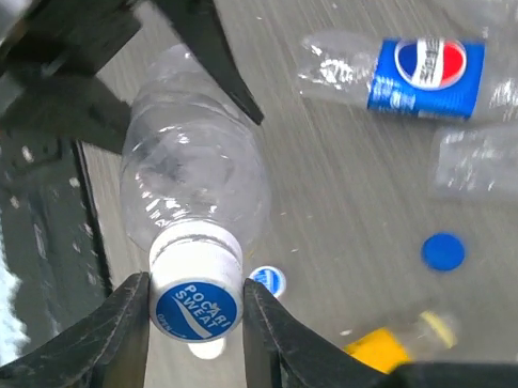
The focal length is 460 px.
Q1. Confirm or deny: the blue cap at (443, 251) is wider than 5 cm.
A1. Nope.

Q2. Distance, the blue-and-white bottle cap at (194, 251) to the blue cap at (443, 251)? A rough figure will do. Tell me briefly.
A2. roughly 29 cm

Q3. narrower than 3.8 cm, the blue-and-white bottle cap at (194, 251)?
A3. Yep.

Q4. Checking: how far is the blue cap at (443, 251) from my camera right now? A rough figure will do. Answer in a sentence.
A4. It's 36 cm away.

